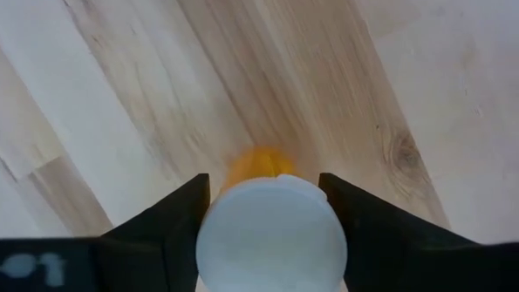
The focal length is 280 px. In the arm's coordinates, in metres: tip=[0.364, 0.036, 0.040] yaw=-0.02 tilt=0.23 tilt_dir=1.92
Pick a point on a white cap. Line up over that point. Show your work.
White cap: pixel (270, 235)
Where the gripper would land: (268, 187)
Offset right in the image ≈ 0.001 m
Offset up in the image ≈ -0.005 m
Image right, in the arm's axes = (cos(yaw), sin(yaw)) = (cos(-0.02), sin(-0.02)) = (1.000, -0.020)
Image up, in the arm's axes = (-sin(yaw), cos(yaw)) = (0.020, 1.000)
Move = offset right * image right + offset up * image up = 0.001 * (1.000, -0.020) + (-0.005) * (0.020, 1.000) = (0.001, -0.005) m
Target = tip + move = (0.364, 0.036) + (0.001, -0.005) = (0.365, 0.031) m
Length of the move = sqrt(0.001^2 + (-0.005)^2) = 0.005 m
Lined up before moving (within 0.02 m)? 0.005 < 0.02, so yes
